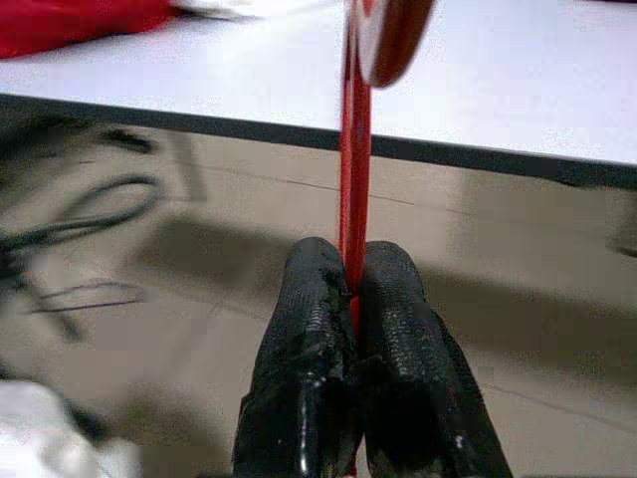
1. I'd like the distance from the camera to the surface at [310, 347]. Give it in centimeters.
5.9
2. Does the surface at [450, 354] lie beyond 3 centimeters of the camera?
yes
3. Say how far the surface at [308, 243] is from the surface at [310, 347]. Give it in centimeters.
3.0
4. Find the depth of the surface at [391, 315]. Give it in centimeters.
6.7
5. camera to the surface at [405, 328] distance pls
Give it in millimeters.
64
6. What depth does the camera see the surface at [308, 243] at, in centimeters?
8.5
